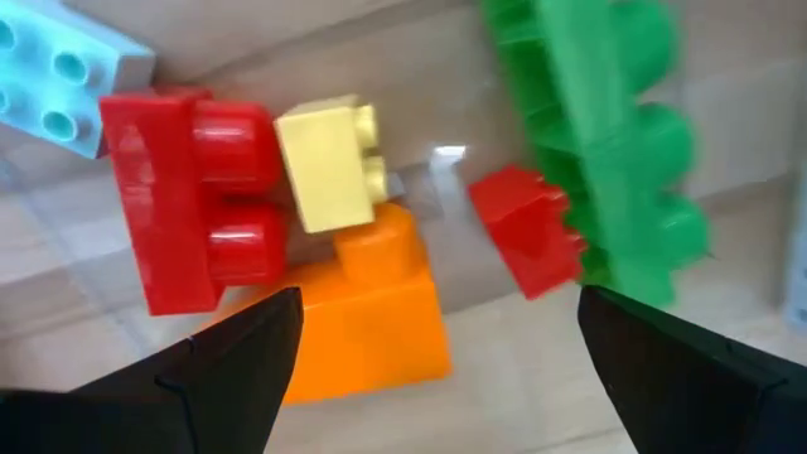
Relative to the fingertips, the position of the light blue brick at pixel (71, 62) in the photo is higher.
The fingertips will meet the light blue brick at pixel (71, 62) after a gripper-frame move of 9.7 cm left, 6.1 cm up and 1.7 cm forward.
